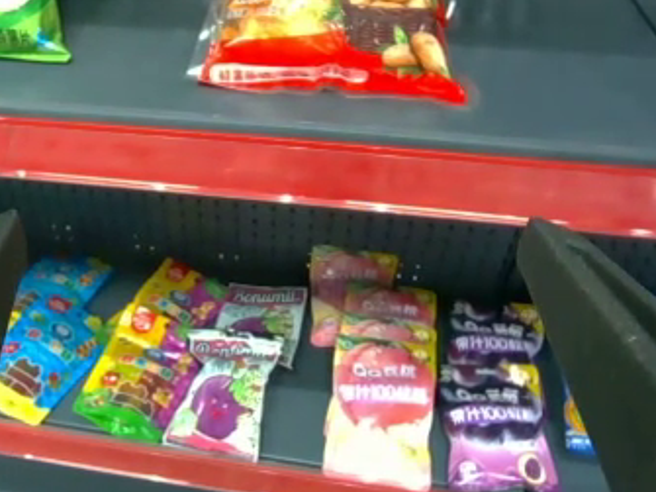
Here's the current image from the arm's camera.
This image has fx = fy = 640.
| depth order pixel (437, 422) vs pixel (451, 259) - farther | pixel (451, 259) |
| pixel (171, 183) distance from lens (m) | 0.400 |
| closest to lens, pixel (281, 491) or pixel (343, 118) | pixel (343, 118) |
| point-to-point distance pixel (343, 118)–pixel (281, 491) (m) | 0.427 |
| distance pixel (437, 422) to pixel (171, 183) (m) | 0.446 |
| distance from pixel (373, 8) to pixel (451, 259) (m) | 0.474 |
